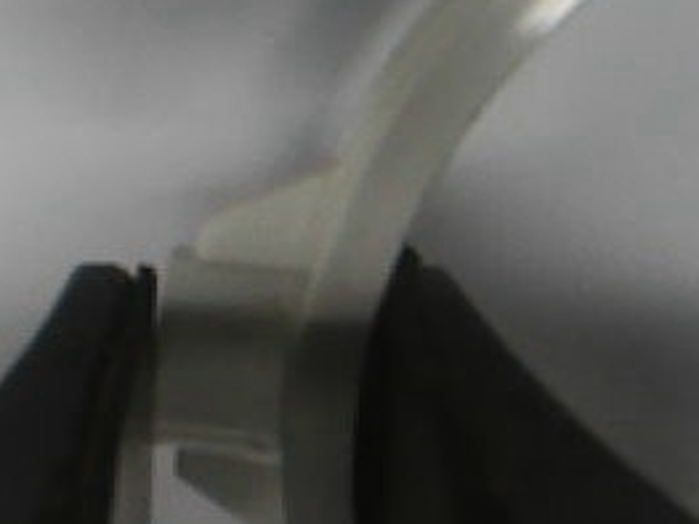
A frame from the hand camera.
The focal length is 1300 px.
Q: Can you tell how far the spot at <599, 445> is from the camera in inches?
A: Estimated at 3.7 inches.
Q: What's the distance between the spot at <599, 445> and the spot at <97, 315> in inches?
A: Roughly 1.6 inches.
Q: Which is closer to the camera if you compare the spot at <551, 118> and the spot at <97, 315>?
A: Pretty sure it's the spot at <97, 315>.
